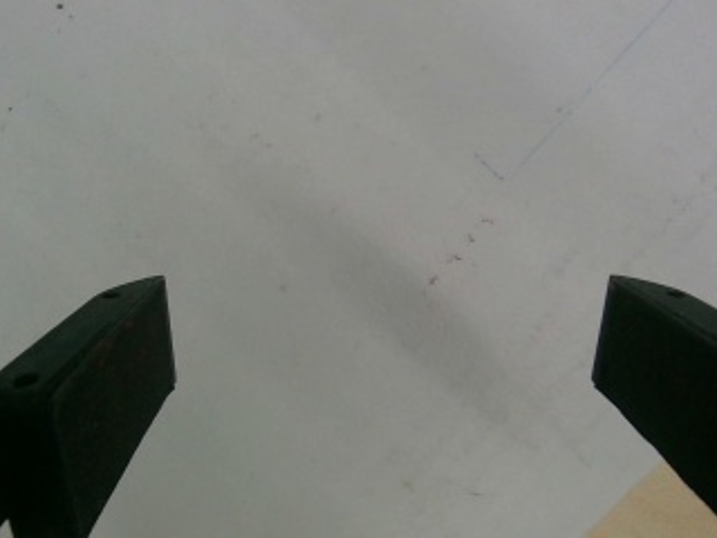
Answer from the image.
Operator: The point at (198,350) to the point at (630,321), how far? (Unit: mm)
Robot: 153
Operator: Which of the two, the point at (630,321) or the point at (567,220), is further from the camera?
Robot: point at (567,220)
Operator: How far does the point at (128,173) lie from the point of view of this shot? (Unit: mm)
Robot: 182
